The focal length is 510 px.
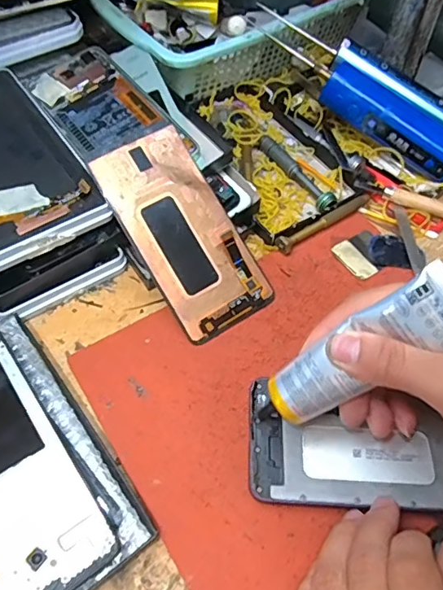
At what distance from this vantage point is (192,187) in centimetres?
36.1

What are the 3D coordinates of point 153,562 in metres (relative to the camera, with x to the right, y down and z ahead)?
(-0.036, 0.142, 0.278)

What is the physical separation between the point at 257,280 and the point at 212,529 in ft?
0.53

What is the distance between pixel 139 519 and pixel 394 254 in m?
0.26

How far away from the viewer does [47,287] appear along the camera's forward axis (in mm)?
357

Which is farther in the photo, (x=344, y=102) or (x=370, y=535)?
(x=344, y=102)

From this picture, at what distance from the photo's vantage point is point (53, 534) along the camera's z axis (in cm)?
26.2

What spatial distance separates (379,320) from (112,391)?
0.17m

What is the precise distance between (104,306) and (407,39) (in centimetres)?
35.3

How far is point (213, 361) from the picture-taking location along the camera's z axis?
337 mm

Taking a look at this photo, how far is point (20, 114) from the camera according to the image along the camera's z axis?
0.39 metres

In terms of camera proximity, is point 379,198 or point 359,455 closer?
point 359,455

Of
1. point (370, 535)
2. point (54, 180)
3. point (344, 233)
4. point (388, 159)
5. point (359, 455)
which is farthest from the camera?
point (388, 159)

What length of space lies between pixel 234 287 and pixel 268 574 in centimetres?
17.2

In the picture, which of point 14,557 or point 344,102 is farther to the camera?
point 344,102

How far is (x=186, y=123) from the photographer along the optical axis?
1.336 feet

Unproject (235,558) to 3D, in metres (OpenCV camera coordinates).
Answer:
(0.007, 0.137, 0.274)

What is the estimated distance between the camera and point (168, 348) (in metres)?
0.34

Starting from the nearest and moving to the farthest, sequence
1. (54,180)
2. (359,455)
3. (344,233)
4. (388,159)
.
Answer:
(359,455)
(54,180)
(344,233)
(388,159)

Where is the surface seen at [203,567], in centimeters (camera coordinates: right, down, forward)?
(-1.0, 14.1, 27.1)

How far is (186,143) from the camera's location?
1.208ft

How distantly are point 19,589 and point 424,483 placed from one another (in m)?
0.21

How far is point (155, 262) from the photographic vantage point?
0.34 m
